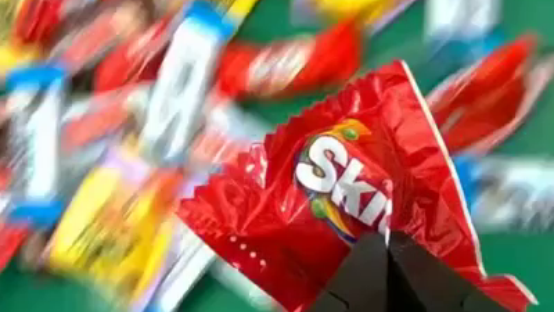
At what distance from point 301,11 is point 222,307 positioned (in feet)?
0.552

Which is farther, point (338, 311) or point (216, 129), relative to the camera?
point (216, 129)

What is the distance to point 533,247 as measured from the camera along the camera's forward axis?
0.182 m

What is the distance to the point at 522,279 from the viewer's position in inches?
7.13

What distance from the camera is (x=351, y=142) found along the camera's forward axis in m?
0.114

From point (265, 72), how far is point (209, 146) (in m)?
0.049

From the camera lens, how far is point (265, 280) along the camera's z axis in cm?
11.7

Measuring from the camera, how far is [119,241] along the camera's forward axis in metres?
0.246

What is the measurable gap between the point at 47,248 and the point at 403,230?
245 millimetres

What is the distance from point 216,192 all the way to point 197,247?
0.122 metres

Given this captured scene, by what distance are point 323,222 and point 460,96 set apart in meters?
0.118

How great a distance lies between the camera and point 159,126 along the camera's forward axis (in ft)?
0.874

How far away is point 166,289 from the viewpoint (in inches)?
9.51

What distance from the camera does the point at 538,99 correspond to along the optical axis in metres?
0.192

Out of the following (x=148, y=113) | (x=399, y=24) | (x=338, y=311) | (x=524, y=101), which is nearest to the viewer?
(x=338, y=311)

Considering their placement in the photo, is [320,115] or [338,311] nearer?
[338,311]

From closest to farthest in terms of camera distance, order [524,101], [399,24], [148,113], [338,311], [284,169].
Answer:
[338,311]
[284,169]
[524,101]
[399,24]
[148,113]

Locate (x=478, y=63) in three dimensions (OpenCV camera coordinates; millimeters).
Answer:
(93, -43, 199)

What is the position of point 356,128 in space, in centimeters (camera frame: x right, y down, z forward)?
(2.1, -0.7, 11.8)

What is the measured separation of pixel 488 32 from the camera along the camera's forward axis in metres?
0.205

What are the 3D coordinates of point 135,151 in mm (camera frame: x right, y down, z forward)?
(-77, -2, 262)

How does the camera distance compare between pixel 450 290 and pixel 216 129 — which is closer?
pixel 450 290

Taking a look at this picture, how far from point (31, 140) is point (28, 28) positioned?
0.270ft
